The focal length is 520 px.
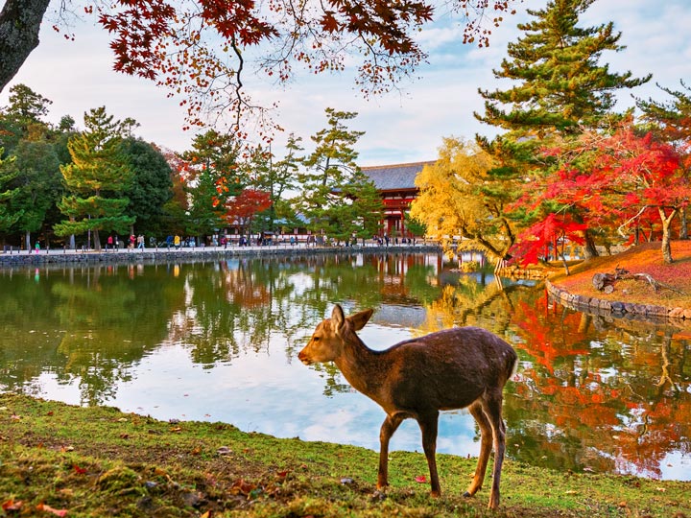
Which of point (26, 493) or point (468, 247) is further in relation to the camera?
point (468, 247)

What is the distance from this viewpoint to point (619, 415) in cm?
718

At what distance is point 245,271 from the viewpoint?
29672 millimetres

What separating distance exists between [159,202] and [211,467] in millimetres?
40339

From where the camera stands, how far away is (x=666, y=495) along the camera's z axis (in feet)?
14.9

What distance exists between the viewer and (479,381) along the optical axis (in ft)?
12.1

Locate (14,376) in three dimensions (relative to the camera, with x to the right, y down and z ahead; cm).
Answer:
(-539, 192, 853)

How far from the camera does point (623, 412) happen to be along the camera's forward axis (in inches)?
287

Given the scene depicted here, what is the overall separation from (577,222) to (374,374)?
21753 mm

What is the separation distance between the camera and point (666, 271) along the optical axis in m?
18.0

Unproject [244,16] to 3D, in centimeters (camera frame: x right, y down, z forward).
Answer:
(-108, -259, 560)

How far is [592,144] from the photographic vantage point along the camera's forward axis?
18.8 metres

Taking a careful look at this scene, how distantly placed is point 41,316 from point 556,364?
1308 centimetres

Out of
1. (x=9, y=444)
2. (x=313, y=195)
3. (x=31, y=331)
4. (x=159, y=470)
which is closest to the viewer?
(x=159, y=470)

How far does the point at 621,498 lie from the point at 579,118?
75.4 feet

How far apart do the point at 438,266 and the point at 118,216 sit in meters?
22.1

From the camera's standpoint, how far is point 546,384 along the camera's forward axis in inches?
343

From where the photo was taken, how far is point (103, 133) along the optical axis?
109ft

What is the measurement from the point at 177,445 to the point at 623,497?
3.93 m

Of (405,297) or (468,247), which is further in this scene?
(468,247)

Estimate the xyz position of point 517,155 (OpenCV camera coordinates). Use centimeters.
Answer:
(730, -437, 2219)

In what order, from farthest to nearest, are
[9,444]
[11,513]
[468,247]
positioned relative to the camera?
[468,247] > [9,444] > [11,513]

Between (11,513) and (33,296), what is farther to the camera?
(33,296)
